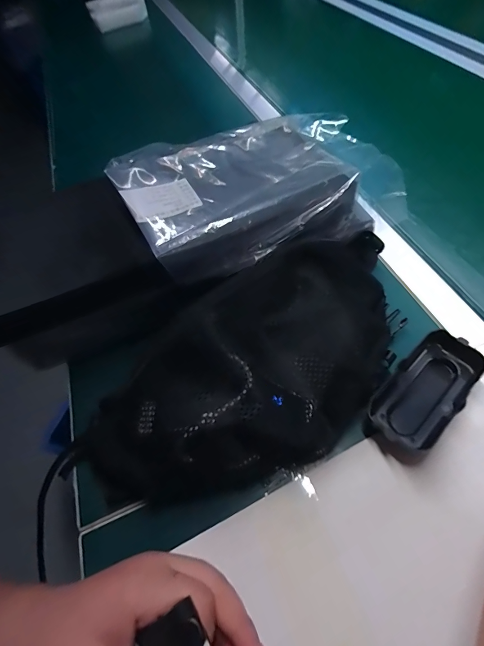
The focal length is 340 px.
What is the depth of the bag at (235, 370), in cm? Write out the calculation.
Edges: (81, 456), (387, 304)
Physical span ≈ 26.8 cm
Apparent span = √((387 - 81)² + (456 - 304)²) = 342 px
Distance = focal length × physical span / apparent span = 340 × 26.8 / 342 = 26.6 cm
